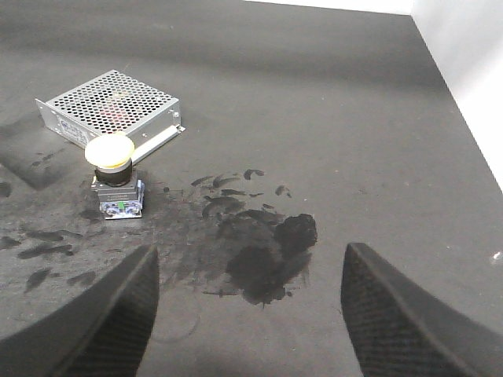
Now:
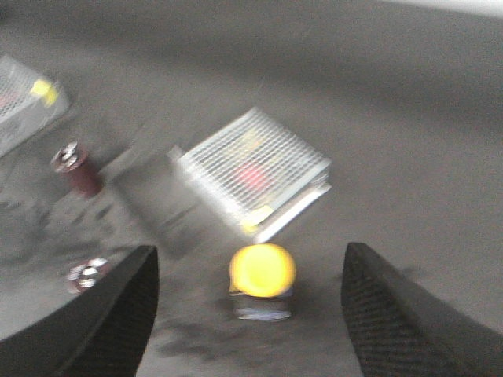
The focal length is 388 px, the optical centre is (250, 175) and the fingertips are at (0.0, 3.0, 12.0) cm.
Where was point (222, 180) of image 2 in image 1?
[83, 115]
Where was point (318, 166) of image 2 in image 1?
[170, 101]
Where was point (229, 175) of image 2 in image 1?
[89, 112]
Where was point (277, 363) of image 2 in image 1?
[136, 246]
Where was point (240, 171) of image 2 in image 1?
[100, 109]
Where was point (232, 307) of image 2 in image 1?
[96, 214]
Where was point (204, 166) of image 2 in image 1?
[66, 107]
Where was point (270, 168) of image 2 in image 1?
[128, 105]
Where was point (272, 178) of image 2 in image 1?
[129, 111]
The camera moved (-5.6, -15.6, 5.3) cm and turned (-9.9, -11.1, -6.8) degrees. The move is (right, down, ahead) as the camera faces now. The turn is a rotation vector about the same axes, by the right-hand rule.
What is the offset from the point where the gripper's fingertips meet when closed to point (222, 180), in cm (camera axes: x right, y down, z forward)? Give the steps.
Match in image 1: (83, 115)
Lens distortion: small
Without the rotation = (83, 115) rotated by (9.9, 11.1, 6.8) degrees = (173, 35)
Parallax in y = 35 − 180 = -145 px
Pixels from centre = 35 − 175 = -140 px
Depth = (focal length × move down − pixels from centre × move ahead) / parallax = (388 × (-15.6) − (-140) × 5.3) / (-145) = (-6052.8 − (-742)) / (-145) = -5310.8 / (-145) = 36.6 cm
Right of the camera = (x − centre x) × depth / focal length = (222 − 250) × 36.6 / 388 = -2.6 cm
Down from the camera = (y − centre y) × depth / focal length = (180 − 175) × 36.6 / 388 = 0.5 cm
Offset = (right, down, depth) − fingertips = (-2.6, 0.5, 36.6) − (0.0, 3.0, 12.0) = (-2.6, -2.5, 24.6) cm
Between the fingers? no
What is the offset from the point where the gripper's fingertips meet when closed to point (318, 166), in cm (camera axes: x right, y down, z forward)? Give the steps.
Match in image 1: (170, 101)
Lens distortion: small
Without the rotation = (170, 101) rotated by (9.9, 11.1, 6.8) degrees = (258, 26)
Parallax in y = 26 − 166 = -140 px
Pixels from centre = 26 − 175 = -149 px
Depth = (focal length × move down − pixels from centre × move ahead) / parallax = (388 × (-15.6) − (-149) × 5.3) / (-140) = (-6052.8 − (-789.7)) / (-140) = -5263.1 / (-140) = 37.6 cm
Right of the camera = (x − centre x) × depth / focal length = (318 − 250) × 37.6 / 388 = 6.6 cm
Down from the camera = (y − centre y) × depth / focal length = (166 − 175) × 37.6 / 388 = -0.9 cm
Offset = (right, down, depth) − fingertips = (6.6, -0.9, 37.6) − (0.0, 3.0, 12.0) = (6.6, -3.9, 25.6) cm
Between the fingers? no
